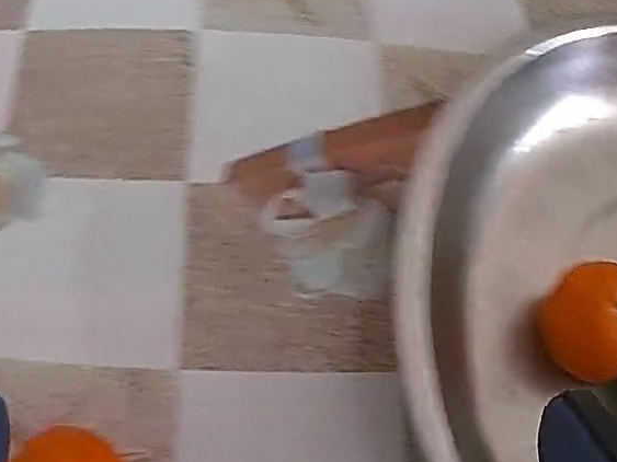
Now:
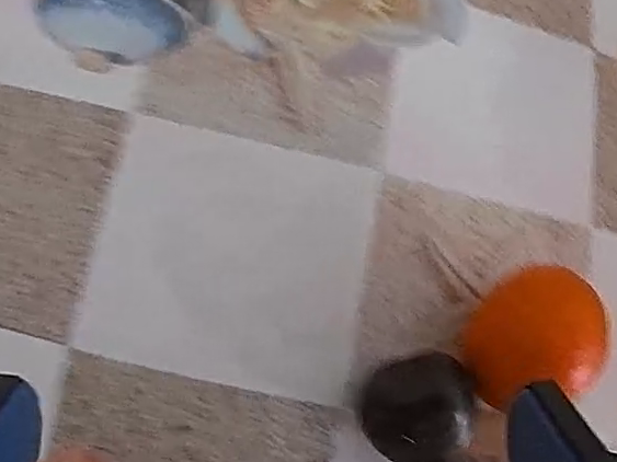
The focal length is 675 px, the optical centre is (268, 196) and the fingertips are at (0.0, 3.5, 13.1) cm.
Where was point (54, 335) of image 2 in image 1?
out of view
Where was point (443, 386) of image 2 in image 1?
out of view
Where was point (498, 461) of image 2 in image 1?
out of view
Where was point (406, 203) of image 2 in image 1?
out of view
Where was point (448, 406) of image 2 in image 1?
out of view
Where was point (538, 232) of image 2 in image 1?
[116, 385]
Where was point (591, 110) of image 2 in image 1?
[180, 248]
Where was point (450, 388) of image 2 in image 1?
out of view
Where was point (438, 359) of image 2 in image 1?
out of view
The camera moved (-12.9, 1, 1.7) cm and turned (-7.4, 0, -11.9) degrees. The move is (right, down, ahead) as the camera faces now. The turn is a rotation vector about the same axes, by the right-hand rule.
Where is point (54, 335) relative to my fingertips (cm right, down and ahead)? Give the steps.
Match in image 1: out of view, so can't triangulate
Estimated depth ≈ 15.1 cm
Right of the camera ≈ -5.0 cm
Down from the camera ≈ 3.3 cm
From the fingertips = (right, down, depth) - fingertips = (-5.0, 3.3, 15.1) - (0.0, 3.5, 13.1) = (-5.0, -0.2, 2.0) cm
Between the fingers? no
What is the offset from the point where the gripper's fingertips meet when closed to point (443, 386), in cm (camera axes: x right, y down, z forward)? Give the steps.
Match in image 1: out of view, so can't triangulate
Estimated depth ≈ 14.0 cm
Right of the camera ≈ 3.8 cm
Down from the camera ≈ 4.2 cm
From the fingertips = (right, down, depth) - fingertips = (3.8, 4.2, 14.0) - (0.0, 3.5, 13.1) = (3.8, 0.7, 0.9) cm
Between the fingers? maybe
